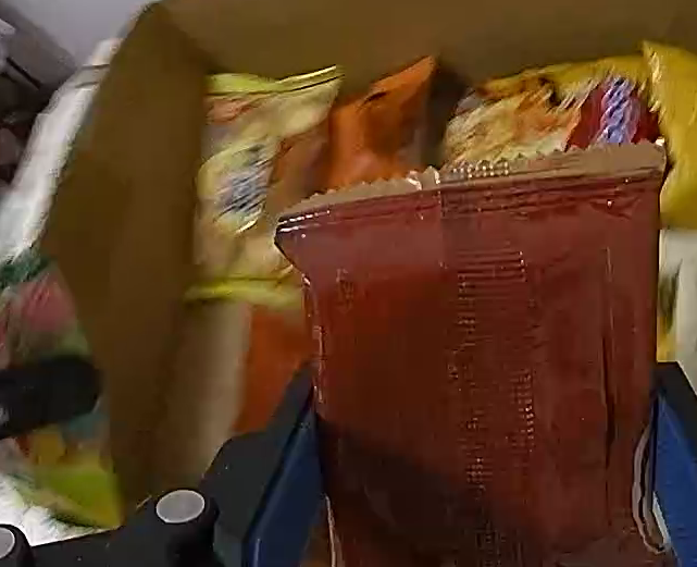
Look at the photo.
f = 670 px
How far from the camera would you say the spot at x=226, y=259 is (centimeters)?
=> About 32.6 cm.
how far away is the spot at x=281, y=531 from the camera in this shot
(in centimeters)
=> About 9.2 cm.
Need depth of the spot at x=502, y=232 from the camera. (in centimeters)
=> About 10.3 cm.
